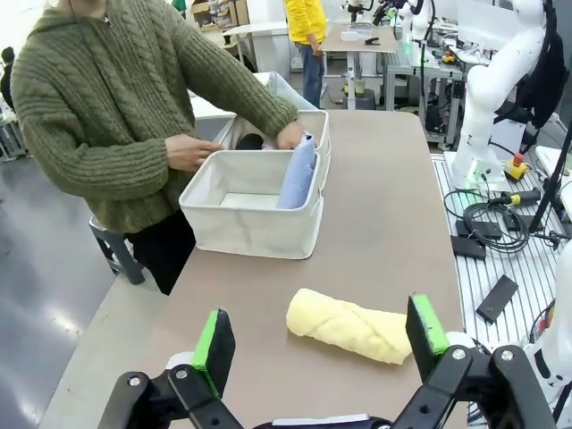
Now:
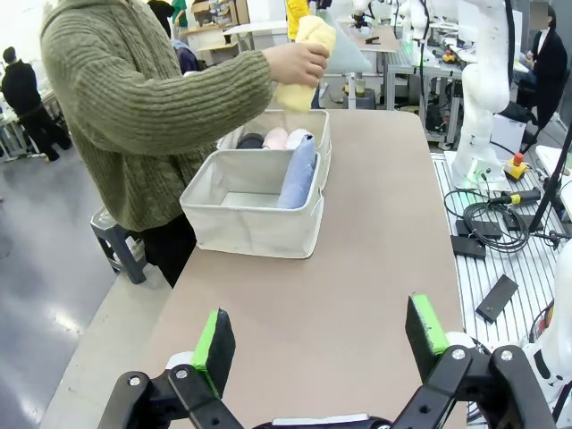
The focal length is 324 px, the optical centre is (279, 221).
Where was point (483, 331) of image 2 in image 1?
[483, 331]
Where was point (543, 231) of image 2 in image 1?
[543, 232]
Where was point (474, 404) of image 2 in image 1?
[474, 404]
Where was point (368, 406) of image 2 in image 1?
[368, 406]
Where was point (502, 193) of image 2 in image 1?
[502, 193]
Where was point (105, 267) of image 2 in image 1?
[104, 268]
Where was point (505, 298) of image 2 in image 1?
[505, 299]
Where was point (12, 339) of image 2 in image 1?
[11, 339]
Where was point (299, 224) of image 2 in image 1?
[299, 224]
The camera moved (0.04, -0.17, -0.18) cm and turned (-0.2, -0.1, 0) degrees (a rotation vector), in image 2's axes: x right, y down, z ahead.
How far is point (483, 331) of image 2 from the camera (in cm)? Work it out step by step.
Match in image 1: (483, 331)
Lens distortion: too large to triangulate
Depth by eye: about 69.9 cm
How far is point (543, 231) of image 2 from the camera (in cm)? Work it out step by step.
Match in image 1: (543, 232)
Lens distortion: too large to triangulate
Depth by eye: about 87.6 cm
